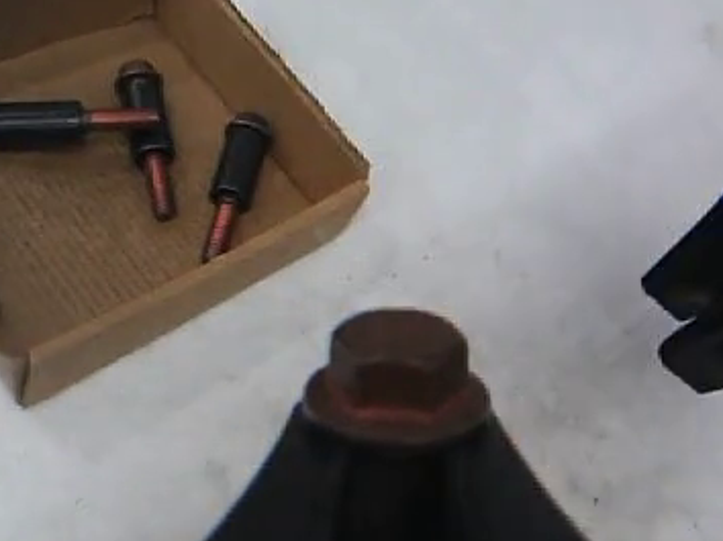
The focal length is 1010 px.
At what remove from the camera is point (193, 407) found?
0.380 metres

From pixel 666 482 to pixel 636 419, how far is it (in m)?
0.028

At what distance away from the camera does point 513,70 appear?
52.7 centimetres

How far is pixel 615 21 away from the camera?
22.54 inches

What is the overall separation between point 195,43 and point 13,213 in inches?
4.63

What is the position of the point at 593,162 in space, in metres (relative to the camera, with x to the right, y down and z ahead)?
(0.117, -0.055, 0.507)

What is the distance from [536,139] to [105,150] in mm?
212

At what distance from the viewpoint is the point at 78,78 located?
44.1 cm

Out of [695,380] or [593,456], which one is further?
[593,456]

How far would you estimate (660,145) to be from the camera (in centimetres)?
52.7

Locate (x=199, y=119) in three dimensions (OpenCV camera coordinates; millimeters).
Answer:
(-73, -68, 449)

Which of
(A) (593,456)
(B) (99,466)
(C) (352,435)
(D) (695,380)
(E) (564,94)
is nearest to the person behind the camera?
(C) (352,435)

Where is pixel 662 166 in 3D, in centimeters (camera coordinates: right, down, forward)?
(15.6, -5.4, 51.9)

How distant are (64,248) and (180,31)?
125 millimetres

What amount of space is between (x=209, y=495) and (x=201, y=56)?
7.93 inches

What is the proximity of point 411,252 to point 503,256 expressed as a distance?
45 millimetres

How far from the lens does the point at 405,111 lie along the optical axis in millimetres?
489

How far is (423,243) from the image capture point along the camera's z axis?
450 millimetres

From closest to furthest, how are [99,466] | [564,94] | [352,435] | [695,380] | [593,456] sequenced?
[352,435] → [695,380] → [99,466] → [593,456] → [564,94]

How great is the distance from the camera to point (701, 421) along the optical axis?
44.2 cm

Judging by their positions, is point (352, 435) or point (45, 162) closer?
point (352, 435)

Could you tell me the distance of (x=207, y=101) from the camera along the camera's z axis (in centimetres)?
45.5

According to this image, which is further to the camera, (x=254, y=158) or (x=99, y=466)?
(x=254, y=158)
